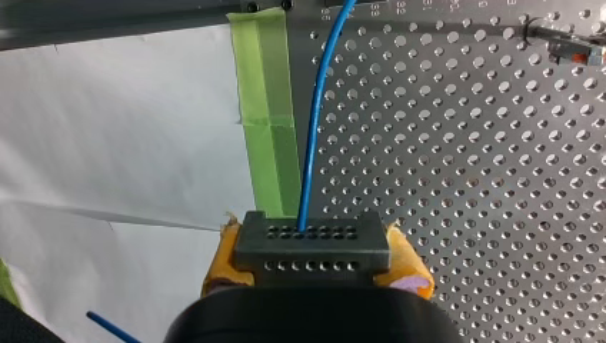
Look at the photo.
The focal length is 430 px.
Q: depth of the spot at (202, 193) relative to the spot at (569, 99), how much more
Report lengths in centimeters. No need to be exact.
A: 11 centimeters.
